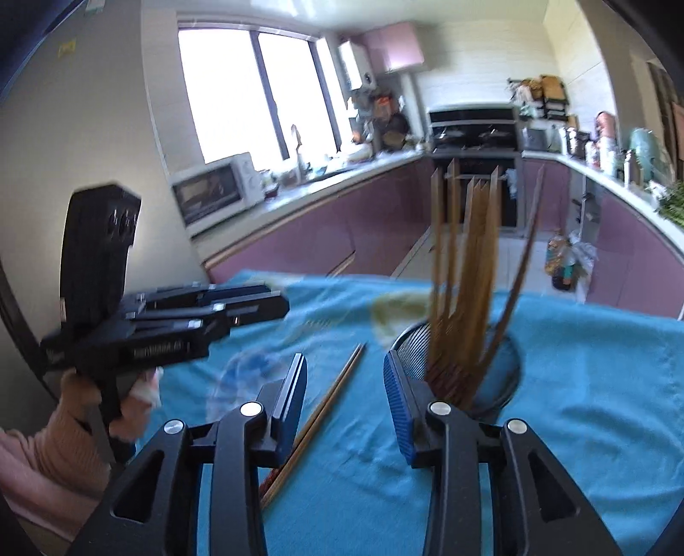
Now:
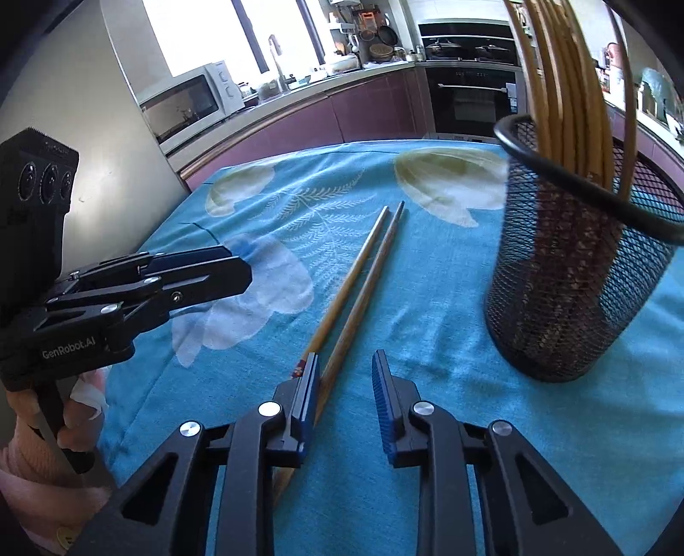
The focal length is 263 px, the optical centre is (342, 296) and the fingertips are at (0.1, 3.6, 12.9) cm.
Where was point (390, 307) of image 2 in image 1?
[346, 418]
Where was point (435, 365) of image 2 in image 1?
[365, 454]
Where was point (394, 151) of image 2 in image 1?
[374, 292]
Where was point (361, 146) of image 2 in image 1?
[351, 282]
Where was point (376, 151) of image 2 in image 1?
[361, 291]
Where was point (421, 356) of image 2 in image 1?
[358, 448]
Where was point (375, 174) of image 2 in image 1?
[357, 314]
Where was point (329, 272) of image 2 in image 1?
[314, 392]
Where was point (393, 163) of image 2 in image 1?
[371, 305]
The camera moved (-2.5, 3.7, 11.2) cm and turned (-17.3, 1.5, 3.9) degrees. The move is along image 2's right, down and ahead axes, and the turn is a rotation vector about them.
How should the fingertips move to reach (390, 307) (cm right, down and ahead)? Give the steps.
Same point in image 1: (346, 418)
Lens distortion: small
With the camera's turn undone = (346, 418) rotated by (17.3, -1.5, -3.9) degrees = (344, 331)
Parallax in x = 344 − 390 = -46 px
Pixels from centre = 344 − 342 = 2 px
Depth = (focal length × move right − pixels from centre × move ahead) ÷ parallax = (263 × (-2.5) − 2 × 11.2) ÷ (-46) = (-657.5 − 22.4) ÷ (-46) = -679.9 ÷ (-46) = 14.8 cm
Right of the camera = (x − centre x) × depth ÷ focal length = (390 − 342) × 14.8 ÷ 263 = 2.7 cm
Down from the camera = (y − centre y) × depth ÷ focal length = (307 − 296) × 14.8 ÷ 263 = 0.6 cm
Offset = (right, down, depth) − fingertips = (2.7, 0.6, 14.8) − (0.1, 3.6, 12.9) = (2.6, -3.0, 1.9) cm
Between the fingers? no
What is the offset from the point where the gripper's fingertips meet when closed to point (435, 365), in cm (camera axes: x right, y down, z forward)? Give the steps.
Same point in image 1: (365, 454)
Lens distortion: large, but it has little effect on this depth
With the camera's turn undone = (365, 454) rotated by (17.3, -1.5, -3.9) degrees = (363, 359)
Parallax in x = 363 − 435 = -72 px
Pixels from centre = 363 − 342 = 21 px
Depth = (focal length × move right − pixels from centre × move ahead) ÷ parallax = (263 × (-2.5) − 21 × 11.2) ÷ (-72) = (-657.5 − 235.2) ÷ (-72) = -892.7 ÷ (-72) = 12.4 cm
Right of the camera ≈ 4.7 cm
Down from the camera ≈ 3.5 cm
Offset = (right, down, depth) − fingertips = (4.7, 3.5, 12.4) − (0.1, 3.6, 12.9) = (4.6, -0.1, -0.5) cm
Between the fingers? maybe
